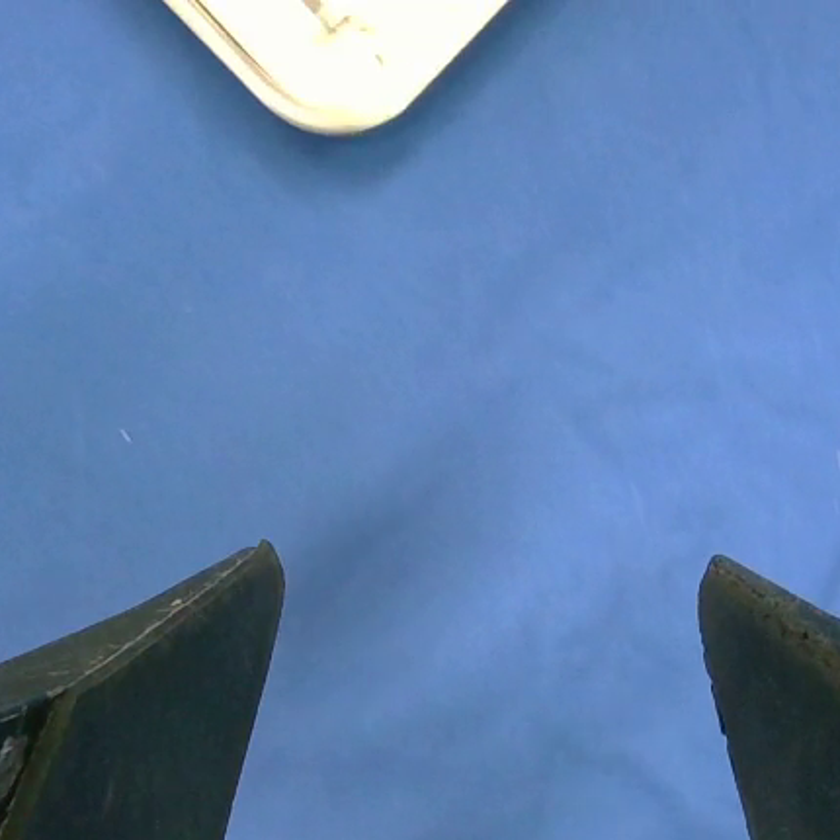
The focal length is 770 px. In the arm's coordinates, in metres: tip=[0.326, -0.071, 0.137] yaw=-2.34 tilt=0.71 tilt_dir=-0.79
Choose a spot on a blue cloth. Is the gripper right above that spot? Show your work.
Blue cloth: pixel (749, 282)
Going straight down, the gripper lands at: (483, 475)
Gap right in the image ≈ 0.088 m
Gap up in the image ≈ 0.066 m
Image right, in the arm's axes = (cos(yaw), sin(yaw)) = (cos(-2.34), sin(-2.34)) = (-0.696, -0.718)
Image up, in the arm's axes = (-sin(yaw), cos(yaw)) = (0.718, -0.696)
Move = gap right × image right + gap up × image up = 0.088 × (-0.696, -0.718) + 0.066 × (0.718, -0.696) = (-0.014, -0.109) m
Goal = tip + move = (0.326, -0.071) + (-0.014, -0.109) = (0.312, -0.180) m
Length of the move = √((-0.014)² + (-0.109)²) = 0.110 m
Lined up (within 0.02 m)? 0.110 ≥ 0.02, so no
